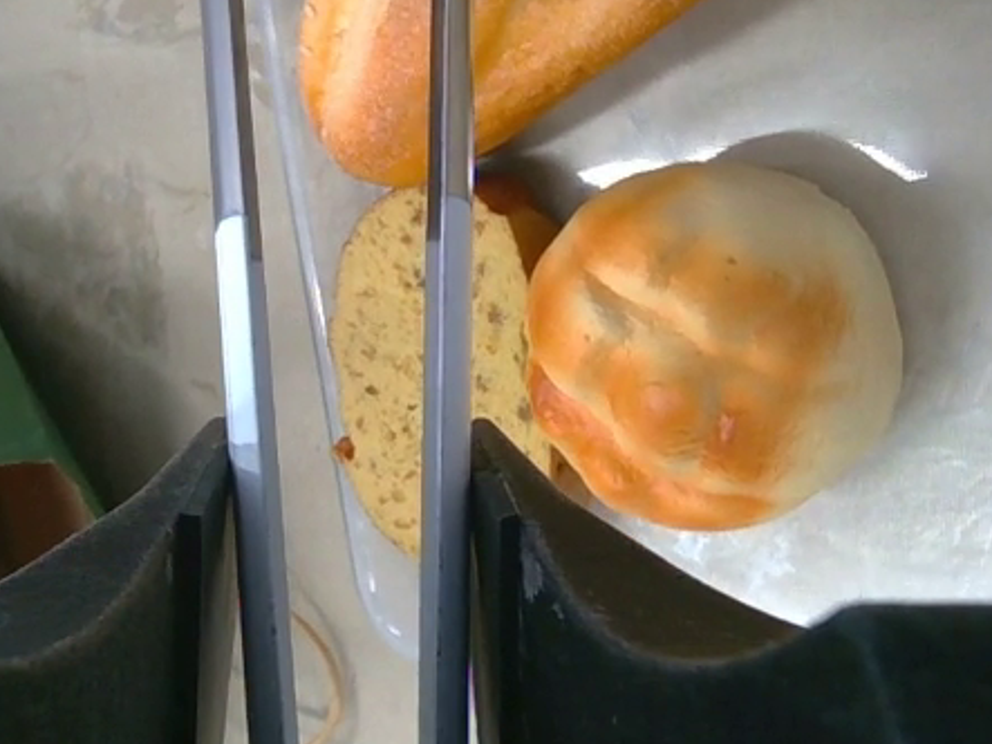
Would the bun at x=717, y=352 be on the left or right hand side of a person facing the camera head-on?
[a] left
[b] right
[a] left
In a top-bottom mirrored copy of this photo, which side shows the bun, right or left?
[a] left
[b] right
[b] right
